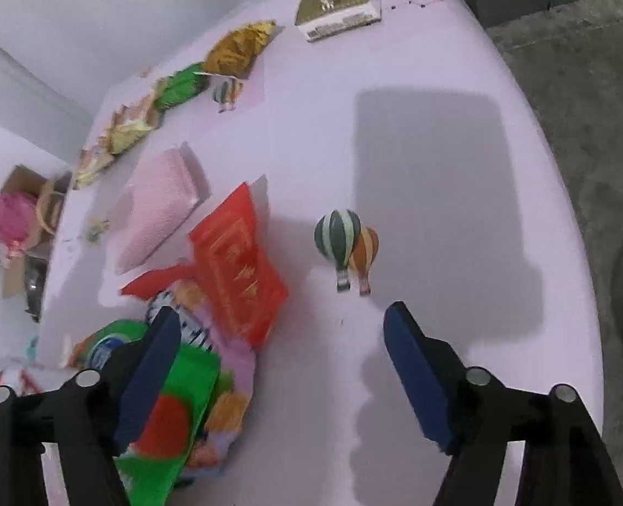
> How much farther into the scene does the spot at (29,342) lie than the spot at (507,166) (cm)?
96.2 cm
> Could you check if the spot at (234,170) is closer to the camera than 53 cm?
yes
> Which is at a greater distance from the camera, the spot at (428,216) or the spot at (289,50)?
the spot at (289,50)
